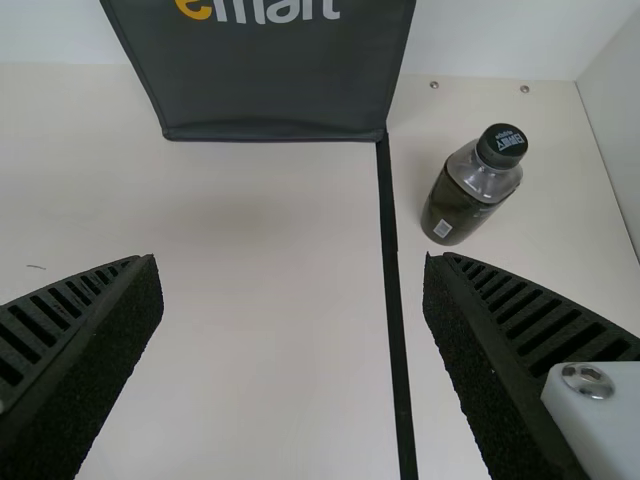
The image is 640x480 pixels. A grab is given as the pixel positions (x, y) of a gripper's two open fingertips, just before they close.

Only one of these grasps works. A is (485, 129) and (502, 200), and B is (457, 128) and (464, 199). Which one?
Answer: A

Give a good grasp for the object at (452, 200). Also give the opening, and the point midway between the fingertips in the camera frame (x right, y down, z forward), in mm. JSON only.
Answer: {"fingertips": [[462, 127], [532, 186]], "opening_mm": 86, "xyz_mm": [165, -79, 369]}

